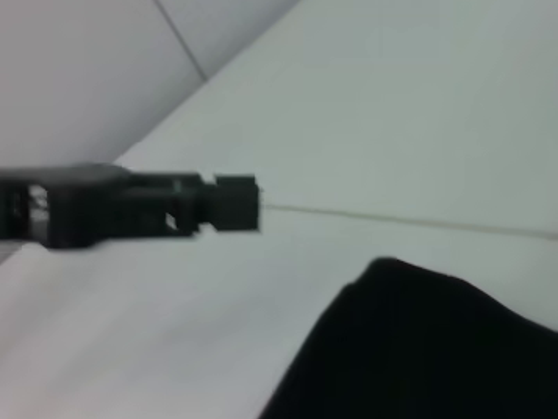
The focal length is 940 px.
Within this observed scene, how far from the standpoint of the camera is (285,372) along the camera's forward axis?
1.627ft

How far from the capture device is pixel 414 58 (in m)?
0.763

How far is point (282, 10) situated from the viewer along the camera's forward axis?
1.044 metres

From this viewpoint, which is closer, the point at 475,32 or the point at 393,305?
the point at 393,305

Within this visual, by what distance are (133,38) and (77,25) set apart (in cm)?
5.8

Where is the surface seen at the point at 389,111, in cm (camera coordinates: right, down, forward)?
(8.3, -7.3, 70.5)

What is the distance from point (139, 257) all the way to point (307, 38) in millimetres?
325

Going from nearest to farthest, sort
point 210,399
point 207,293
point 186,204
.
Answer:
point 186,204
point 210,399
point 207,293

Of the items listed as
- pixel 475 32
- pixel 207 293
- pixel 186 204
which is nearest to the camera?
pixel 186 204

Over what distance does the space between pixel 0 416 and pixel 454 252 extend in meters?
0.306

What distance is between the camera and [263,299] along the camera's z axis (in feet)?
1.900

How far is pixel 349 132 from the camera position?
2.332 feet

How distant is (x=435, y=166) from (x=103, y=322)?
0.246m

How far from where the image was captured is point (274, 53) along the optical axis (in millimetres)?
938

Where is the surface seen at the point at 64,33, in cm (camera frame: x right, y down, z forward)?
(-20.0, -16.5, 90.6)

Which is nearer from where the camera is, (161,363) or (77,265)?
(161,363)

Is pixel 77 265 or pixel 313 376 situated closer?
pixel 313 376

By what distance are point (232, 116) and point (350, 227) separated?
29.2cm

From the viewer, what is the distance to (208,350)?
0.563m

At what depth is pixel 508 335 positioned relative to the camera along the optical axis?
44.1 cm

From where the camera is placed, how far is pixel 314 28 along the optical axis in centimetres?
93.9

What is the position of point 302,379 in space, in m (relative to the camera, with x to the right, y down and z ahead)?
(0.012, 0.085, 0.482)

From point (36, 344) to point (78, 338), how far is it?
41 mm
